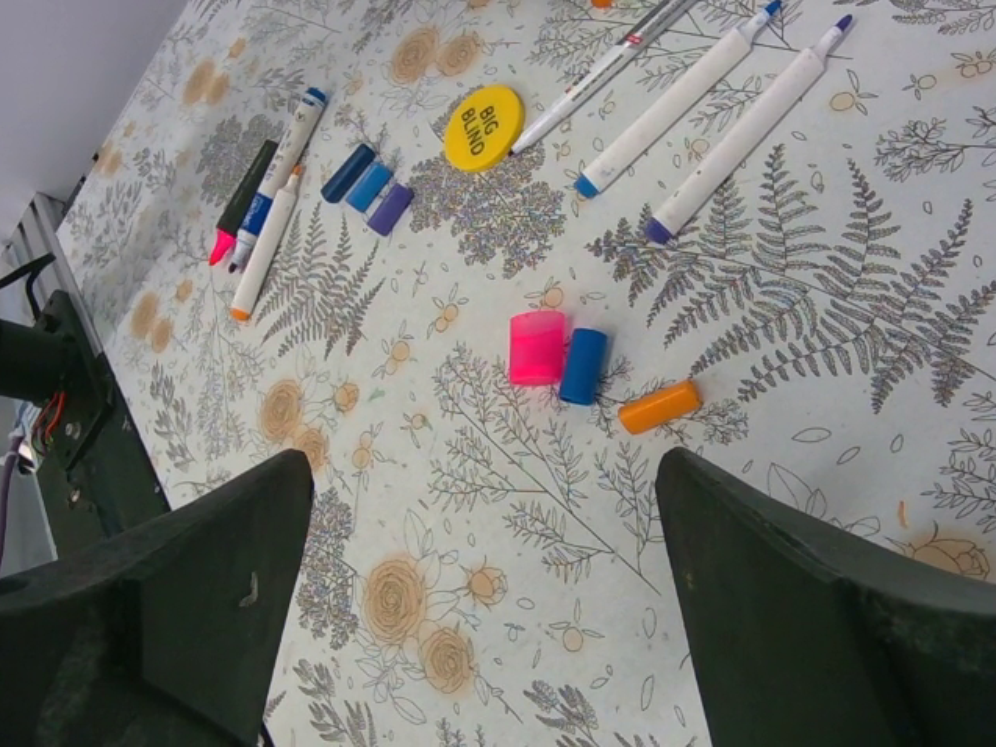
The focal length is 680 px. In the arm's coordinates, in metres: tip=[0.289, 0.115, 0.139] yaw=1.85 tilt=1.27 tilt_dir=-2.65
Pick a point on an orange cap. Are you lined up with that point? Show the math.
Orange cap: at (671, 402)
Going straight down, the gripper lands at: (691, 523)
Error right in the image ~ 0.001 m
Error up in the image ~ 0.046 m
Image right, in the arm's axes = (cos(yaw), sin(yaw)) = (cos(1.85), sin(1.85)) = (-0.276, 0.961)
Image up, in the arm's axes = (-sin(yaw), cos(yaw)) = (-0.961, -0.276)
Move = error right * image right + error up * image up = 0.001 * (-0.276, 0.961) + 0.046 * (-0.961, -0.276) = (-0.044, -0.012) m
Target = tip + move = (0.289, 0.115) + (-0.044, -0.012) = (0.245, 0.103) m
Length of the move = sqrt((-0.044)**2 + (-0.012)**2) = 0.046 m
Lined up (within 0.02 m)? 0.046 >= 0.02, so no
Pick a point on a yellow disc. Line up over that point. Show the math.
Yellow disc: at (487, 121)
Going straight down, the gripper lands at: (691, 523)
Error right in the image ~ -0.085 m
Error up in the image ~ 0.219 m
Image right, in the arm's axes = (cos(yaw), sin(yaw)) = (cos(1.85), sin(1.85)) = (-0.276, 0.961)
Image up, in the arm's axes = (-sin(yaw), cos(yaw)) = (-0.961, -0.276)
Move = error right * image right + error up * image up = -0.085 * (-0.276, 0.961) + 0.219 * (-0.961, -0.276) = (-0.187, -0.142) m
Target = tip + move = (0.289, 0.115) + (-0.187, -0.142) = (0.102, -0.027) m
Length of the move = sqrt((-0.187)**2 + (-0.142)**2) = 0.235 m
Already lined up (within 0.02 m)? 0.235 >= 0.02, so no
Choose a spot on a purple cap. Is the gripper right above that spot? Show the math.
Purple cap: at (399, 196)
Going straight down, the gripper lands at: (691, 523)
Error right in the image ~ -0.146 m
Error up in the image ~ 0.195 m
Image right, in the arm's axes = (cos(yaw), sin(yaw)) = (cos(1.85), sin(1.85)) = (-0.276, 0.961)
Image up, in the arm's axes = (-sin(yaw), cos(yaw)) = (-0.961, -0.276)
Move = error right * image right + error up * image up = -0.146 * (-0.276, 0.961) + 0.195 * (-0.961, -0.276) = (-0.147, -0.194) m
Target = tip + move = (0.289, 0.115) + (-0.147, -0.194) = (0.142, -0.079) m
Length of the move = sqrt((-0.147)**2 + (-0.194)**2) = 0.243 m
Lined up (within 0.02 m)? 0.243 >= 0.02, so no
